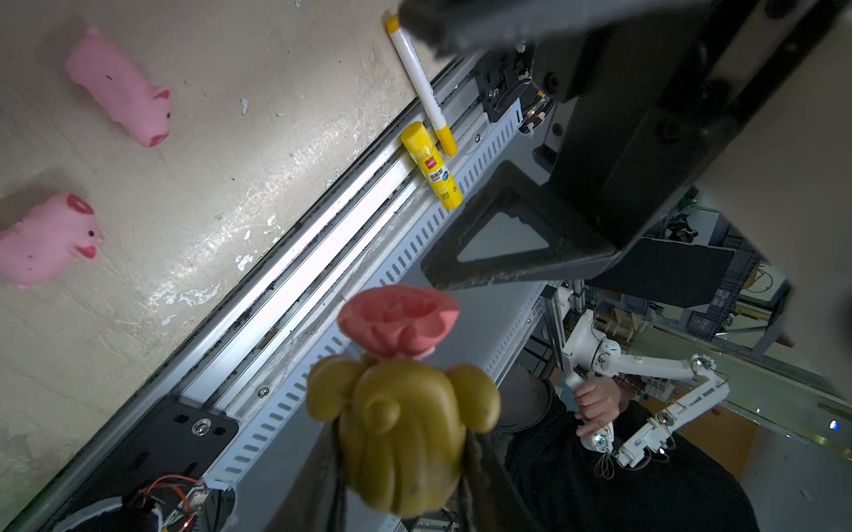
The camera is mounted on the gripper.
Do you know how wide the pink pig at (134, 102) is?
=> approx. 1.0 inches
